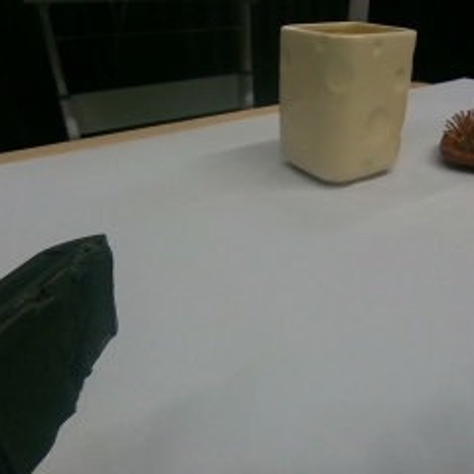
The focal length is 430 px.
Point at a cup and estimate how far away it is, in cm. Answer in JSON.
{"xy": [346, 58], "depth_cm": 29.0}
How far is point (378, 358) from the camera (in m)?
0.191
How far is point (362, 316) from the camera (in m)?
0.214
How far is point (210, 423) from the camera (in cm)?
16.2
